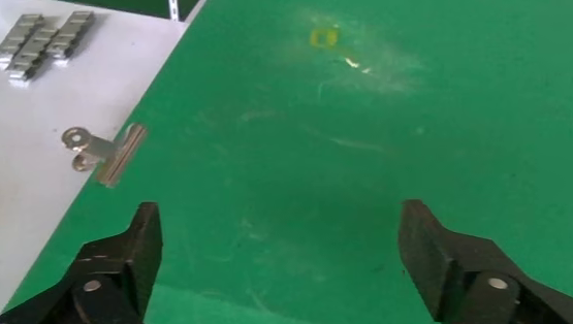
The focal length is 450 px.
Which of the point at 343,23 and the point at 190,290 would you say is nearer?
the point at 190,290

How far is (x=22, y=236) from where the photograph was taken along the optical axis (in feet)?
1.45

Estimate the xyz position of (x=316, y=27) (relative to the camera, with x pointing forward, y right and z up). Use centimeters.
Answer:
(57.6, 3.6, 16.7)

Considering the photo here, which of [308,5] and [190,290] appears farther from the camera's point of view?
[308,5]

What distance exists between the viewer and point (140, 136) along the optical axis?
423 mm

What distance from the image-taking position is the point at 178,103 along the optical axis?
460 mm

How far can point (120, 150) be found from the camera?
411 mm

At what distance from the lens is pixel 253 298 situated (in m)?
0.34

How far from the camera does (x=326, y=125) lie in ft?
1.52

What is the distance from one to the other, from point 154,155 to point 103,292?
12.61 inches

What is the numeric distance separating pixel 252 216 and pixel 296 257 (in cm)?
5.3

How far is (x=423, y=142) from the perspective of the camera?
464 millimetres

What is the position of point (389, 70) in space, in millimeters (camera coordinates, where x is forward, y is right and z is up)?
(535, 117, 104)

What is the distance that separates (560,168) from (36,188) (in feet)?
1.82

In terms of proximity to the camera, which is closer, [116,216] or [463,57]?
[116,216]

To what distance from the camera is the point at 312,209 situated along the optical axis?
1.293ft

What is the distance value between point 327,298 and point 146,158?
0.21 metres

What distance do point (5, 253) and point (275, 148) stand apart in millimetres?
292

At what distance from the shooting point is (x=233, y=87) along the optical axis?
1.597 ft

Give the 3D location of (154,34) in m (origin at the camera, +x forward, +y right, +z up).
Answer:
(0.736, -0.218, 0.209)

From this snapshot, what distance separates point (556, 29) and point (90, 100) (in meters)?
0.63
